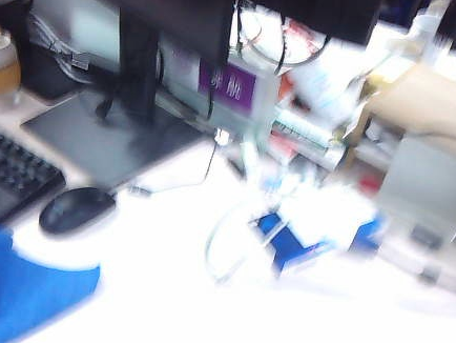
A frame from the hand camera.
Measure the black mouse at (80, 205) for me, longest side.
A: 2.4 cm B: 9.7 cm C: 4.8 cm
B
